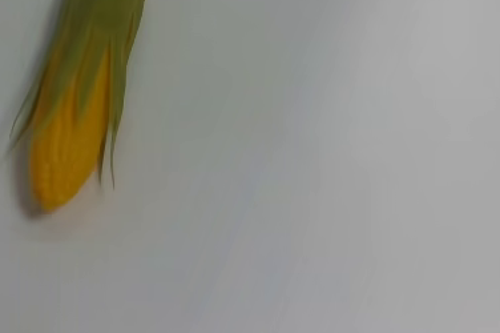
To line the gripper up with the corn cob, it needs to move 5cm left.
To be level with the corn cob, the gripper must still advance 30cm.
